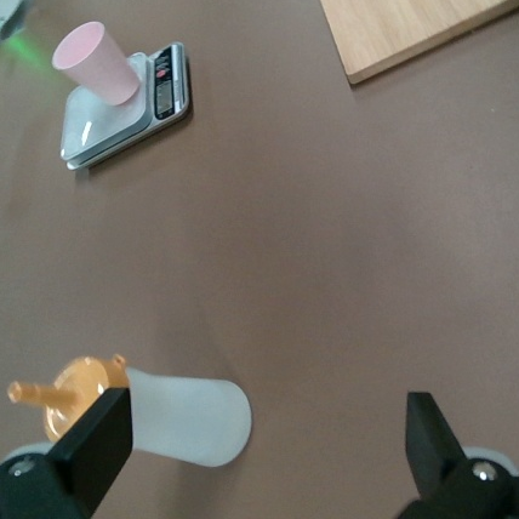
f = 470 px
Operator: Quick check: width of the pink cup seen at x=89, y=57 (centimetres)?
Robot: About 6.5 cm, judging by the image.
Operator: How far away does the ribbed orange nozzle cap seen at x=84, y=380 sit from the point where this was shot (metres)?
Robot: 0.287 m from the camera.
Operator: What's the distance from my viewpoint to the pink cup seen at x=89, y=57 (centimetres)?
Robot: About 55.1 cm from the camera.
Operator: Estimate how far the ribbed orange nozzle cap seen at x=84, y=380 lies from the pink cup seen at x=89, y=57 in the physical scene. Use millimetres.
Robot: approx 415 mm
